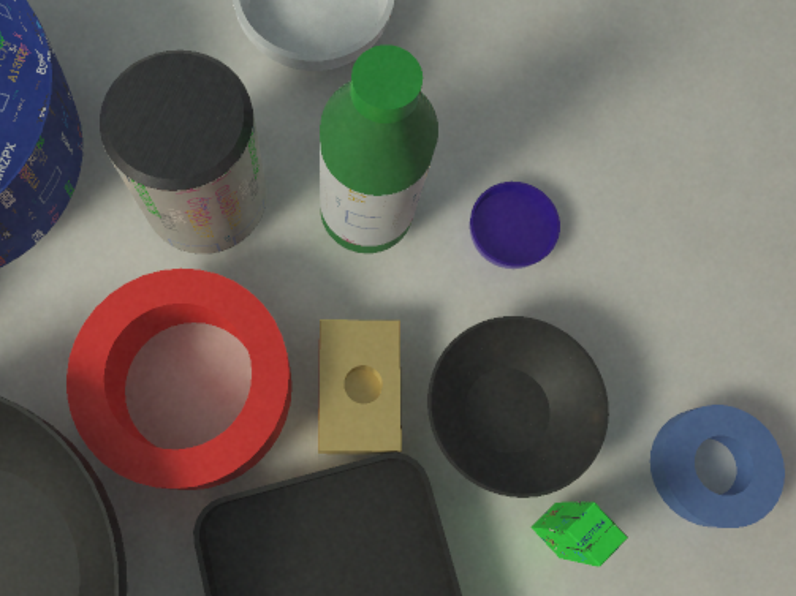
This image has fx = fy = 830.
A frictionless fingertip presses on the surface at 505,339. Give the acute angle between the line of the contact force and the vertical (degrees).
around 48°
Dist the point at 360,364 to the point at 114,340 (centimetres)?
around 13 cm
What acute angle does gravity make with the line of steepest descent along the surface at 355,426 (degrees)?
around 90°
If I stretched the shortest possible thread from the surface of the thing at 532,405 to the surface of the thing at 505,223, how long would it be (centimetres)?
around 4 cm
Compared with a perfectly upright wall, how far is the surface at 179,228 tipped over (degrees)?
around 0°
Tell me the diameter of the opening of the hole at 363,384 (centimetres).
around 2 cm
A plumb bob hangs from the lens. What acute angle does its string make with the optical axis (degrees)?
around 15°
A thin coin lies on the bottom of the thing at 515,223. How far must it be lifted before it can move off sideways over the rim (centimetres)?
around 1 cm
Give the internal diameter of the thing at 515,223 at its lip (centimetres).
around 5 cm
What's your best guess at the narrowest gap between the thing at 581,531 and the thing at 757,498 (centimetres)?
around 5 cm
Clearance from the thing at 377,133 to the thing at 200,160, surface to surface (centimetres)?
around 3 cm
